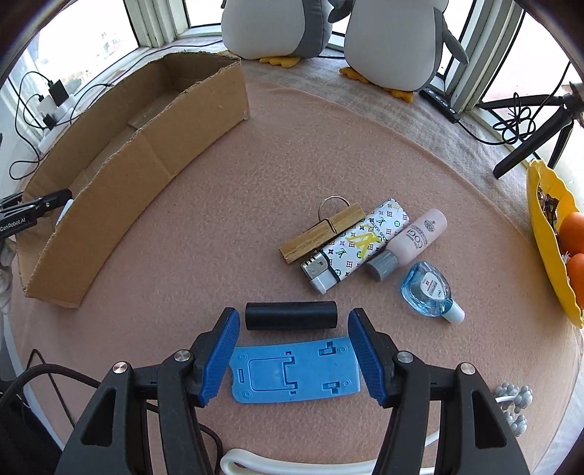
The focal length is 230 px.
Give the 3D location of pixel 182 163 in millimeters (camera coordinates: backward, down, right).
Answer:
(-159, -75, -91)

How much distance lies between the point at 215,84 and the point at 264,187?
0.306 feet

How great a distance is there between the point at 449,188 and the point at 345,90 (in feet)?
0.542

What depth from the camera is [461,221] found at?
6.17 inches

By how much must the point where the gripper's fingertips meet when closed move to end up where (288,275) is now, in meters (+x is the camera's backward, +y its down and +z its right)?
(-0.013, -0.023, -0.004)

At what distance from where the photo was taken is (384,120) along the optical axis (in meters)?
0.196

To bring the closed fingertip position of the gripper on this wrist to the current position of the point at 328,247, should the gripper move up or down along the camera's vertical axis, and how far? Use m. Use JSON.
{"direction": "up", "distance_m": 0.041}

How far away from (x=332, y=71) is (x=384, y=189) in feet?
0.695

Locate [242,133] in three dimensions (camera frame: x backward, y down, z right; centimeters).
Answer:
(-18.2, -11.1, -4.7)

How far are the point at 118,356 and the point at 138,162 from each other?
14.4cm

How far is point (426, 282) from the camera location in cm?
12.3

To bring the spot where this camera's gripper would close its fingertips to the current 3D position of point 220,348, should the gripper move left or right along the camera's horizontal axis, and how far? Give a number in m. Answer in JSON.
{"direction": "left", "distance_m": 0.031}

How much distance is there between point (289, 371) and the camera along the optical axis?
11.8 centimetres

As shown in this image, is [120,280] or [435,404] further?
[120,280]

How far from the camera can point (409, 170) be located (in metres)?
0.171

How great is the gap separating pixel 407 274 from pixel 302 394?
104 mm

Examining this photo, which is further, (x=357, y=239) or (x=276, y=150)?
(x=276, y=150)

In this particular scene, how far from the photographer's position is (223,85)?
0.134m

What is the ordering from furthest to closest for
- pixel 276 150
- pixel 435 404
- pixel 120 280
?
pixel 276 150 → pixel 120 280 → pixel 435 404

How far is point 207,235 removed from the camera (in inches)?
5.92

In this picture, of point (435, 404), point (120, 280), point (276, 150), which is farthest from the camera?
point (276, 150)

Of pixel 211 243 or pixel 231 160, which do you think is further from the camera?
pixel 231 160

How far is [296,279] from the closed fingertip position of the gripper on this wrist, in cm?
2.4

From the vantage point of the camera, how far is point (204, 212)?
0.156 meters

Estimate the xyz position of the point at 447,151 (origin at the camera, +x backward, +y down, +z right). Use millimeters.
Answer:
(-186, -112, 169)

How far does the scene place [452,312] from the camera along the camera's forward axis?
121 millimetres

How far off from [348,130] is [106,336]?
10.91 inches
